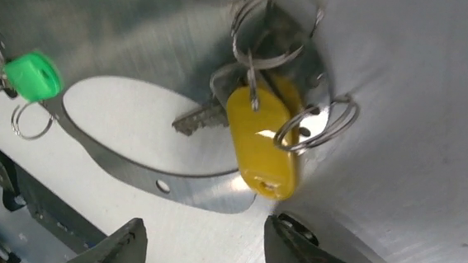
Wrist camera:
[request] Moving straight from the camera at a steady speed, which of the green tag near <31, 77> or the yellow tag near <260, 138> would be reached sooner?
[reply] the yellow tag
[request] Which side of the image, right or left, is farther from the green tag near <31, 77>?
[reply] right
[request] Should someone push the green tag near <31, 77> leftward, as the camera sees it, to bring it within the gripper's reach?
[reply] no
